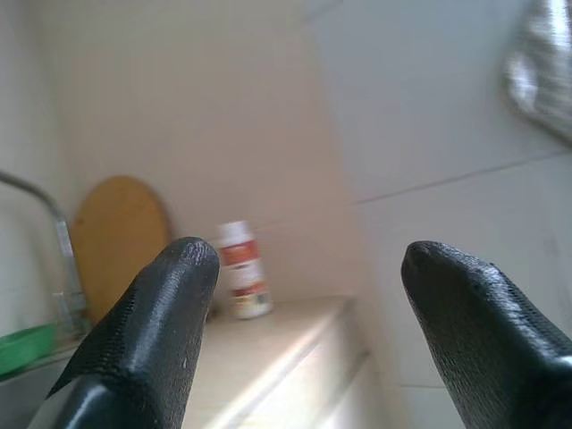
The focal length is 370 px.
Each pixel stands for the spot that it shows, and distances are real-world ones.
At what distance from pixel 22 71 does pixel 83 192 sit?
0.30 metres

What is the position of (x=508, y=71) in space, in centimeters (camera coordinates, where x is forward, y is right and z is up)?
(37.9, 23.0, 14.9)

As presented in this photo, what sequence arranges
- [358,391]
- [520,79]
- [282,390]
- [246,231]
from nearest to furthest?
[282,390] → [520,79] → [358,391] → [246,231]

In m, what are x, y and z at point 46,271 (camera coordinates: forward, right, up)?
(0.752, -0.504, -0.121)

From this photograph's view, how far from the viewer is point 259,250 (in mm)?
574

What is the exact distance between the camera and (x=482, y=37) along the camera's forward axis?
1.291ft

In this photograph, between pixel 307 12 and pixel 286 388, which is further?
pixel 307 12

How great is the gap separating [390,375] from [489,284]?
486mm

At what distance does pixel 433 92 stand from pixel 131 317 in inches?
17.45

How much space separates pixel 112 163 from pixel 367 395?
0.66 metres

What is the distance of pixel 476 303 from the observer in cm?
6.8

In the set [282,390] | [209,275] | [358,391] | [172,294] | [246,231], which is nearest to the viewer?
[172,294]

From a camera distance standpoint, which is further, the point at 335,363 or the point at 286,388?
the point at 335,363

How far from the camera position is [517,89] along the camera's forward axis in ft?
1.22

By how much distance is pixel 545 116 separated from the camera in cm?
36.4

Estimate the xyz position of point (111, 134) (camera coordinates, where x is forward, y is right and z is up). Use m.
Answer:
(0.772, -0.378, 0.168)

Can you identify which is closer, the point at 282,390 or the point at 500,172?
the point at 282,390

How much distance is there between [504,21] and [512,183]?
0.17 meters

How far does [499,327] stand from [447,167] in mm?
403

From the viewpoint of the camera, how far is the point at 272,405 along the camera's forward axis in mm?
308

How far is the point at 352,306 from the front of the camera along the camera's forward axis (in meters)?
0.51

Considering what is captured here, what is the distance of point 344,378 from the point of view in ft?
1.42

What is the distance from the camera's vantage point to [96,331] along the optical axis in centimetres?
6.1
